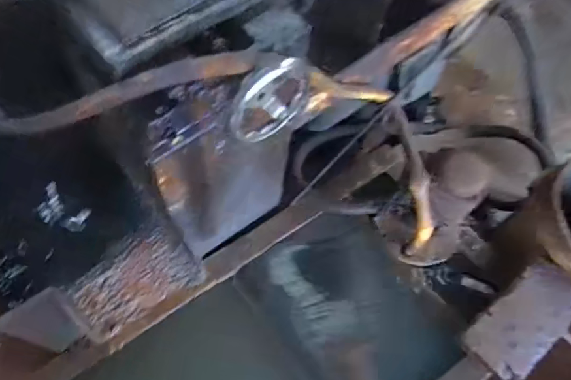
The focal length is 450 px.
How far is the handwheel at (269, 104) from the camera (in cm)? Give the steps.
Edges: (229, 127), (308, 69)
Physical size ≈ 11.2 cm
Apparent size = √((308 - 229)² + (127 - 69)²) = 98 px
Depth = focal length × physical size / apparent size = 450 × 11.2 / 98 = 51.4 cm
